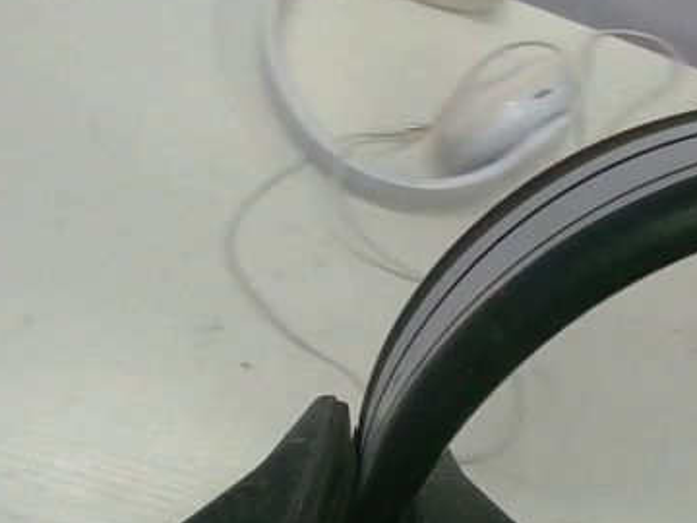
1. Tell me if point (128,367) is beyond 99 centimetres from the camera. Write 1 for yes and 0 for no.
0
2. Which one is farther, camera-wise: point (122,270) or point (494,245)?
point (122,270)
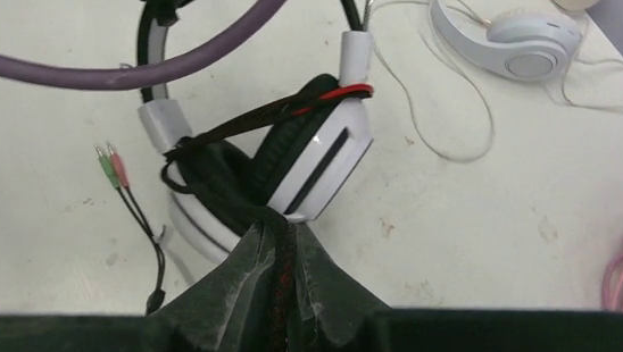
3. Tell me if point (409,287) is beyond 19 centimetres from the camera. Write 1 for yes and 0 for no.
1
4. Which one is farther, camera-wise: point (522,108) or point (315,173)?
point (522,108)
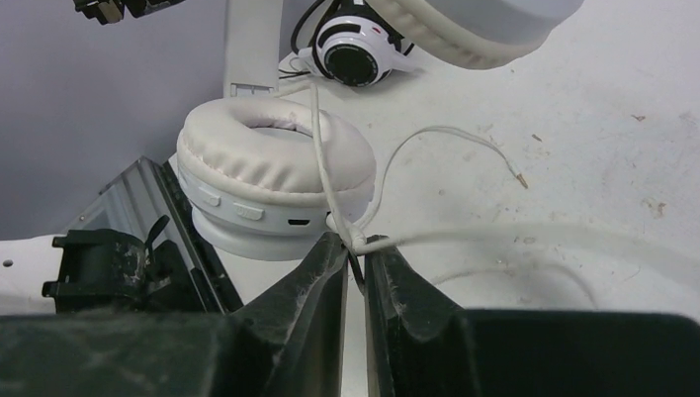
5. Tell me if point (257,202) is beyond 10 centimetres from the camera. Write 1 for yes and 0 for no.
1
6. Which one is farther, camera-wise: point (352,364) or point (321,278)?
point (352,364)
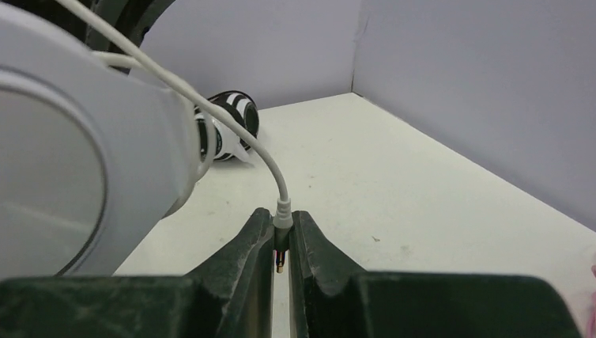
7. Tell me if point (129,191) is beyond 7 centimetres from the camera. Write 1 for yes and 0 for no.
1
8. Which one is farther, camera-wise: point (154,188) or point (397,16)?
point (397,16)
